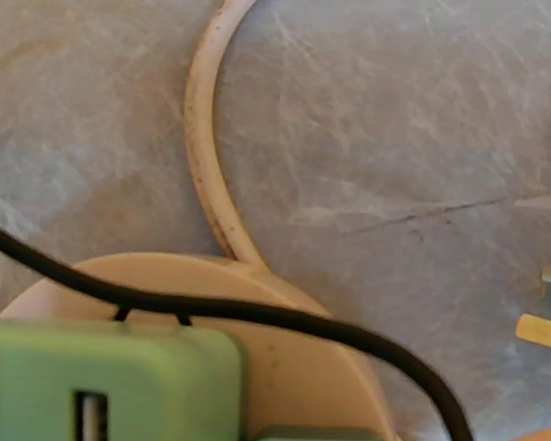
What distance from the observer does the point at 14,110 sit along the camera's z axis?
160 millimetres

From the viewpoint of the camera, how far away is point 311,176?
5.94 inches

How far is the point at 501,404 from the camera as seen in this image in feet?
0.455

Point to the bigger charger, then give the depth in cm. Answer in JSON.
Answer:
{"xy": [104, 421], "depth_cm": 6.9}

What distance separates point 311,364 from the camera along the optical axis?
0.347 feet

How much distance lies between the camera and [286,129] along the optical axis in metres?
0.153

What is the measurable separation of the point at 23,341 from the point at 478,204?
0.115 m

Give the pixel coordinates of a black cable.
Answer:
[366,340]

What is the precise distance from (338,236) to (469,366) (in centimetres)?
4.6

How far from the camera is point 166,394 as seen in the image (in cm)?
6.7

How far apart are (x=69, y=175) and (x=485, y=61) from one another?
116 millimetres

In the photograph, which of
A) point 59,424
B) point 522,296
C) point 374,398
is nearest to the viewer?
point 59,424

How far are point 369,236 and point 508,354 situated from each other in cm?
4.6

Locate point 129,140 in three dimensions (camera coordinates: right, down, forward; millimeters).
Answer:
(-39, -21, 156)

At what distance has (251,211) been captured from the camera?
0.151 metres

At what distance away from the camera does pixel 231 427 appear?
0.302 feet

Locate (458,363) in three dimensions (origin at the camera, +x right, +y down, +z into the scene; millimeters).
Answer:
(45, 35, 141)

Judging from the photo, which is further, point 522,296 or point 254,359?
point 522,296

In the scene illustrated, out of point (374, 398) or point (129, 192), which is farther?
point (129, 192)
